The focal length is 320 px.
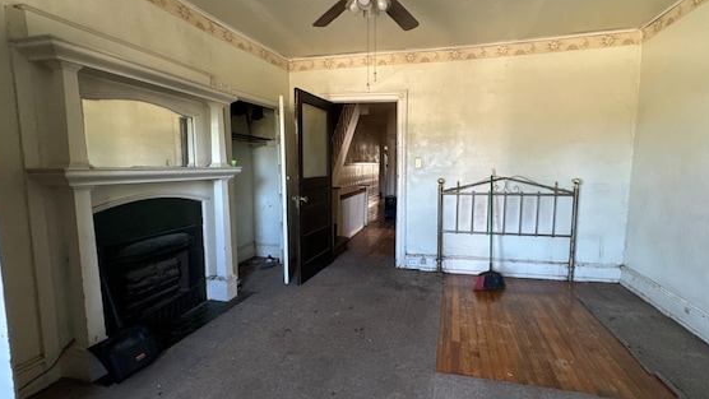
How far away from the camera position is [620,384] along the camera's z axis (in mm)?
1706

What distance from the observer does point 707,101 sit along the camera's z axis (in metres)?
2.08

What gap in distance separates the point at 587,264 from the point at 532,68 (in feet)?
6.99

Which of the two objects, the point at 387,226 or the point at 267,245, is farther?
the point at 387,226

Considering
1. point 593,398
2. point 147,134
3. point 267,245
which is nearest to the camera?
point 593,398

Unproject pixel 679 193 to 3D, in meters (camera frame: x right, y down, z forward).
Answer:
(2.55, -0.05, 2.34)

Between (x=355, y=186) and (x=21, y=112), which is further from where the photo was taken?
(x=355, y=186)

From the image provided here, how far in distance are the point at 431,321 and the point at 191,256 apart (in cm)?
205

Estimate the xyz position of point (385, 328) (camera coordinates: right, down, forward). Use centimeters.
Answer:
(25, 98, 242)

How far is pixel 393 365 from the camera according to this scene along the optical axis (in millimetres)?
1980

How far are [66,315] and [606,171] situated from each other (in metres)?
4.47

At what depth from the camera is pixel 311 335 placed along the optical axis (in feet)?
7.68

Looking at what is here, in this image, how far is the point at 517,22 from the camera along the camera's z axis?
277cm

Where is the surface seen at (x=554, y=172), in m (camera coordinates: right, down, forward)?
(2.10, -0.28, 3.22)

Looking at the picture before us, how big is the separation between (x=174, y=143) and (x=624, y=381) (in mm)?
3415

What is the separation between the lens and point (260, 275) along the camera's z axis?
355 centimetres

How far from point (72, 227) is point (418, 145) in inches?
118

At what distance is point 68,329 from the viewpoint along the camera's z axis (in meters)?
1.99

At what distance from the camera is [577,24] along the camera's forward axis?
9.14 ft

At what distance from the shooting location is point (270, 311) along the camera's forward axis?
8.96ft

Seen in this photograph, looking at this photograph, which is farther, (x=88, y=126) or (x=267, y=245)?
(x=267, y=245)

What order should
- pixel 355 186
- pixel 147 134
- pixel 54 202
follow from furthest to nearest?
pixel 355 186 > pixel 147 134 > pixel 54 202

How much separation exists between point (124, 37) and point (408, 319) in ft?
9.30
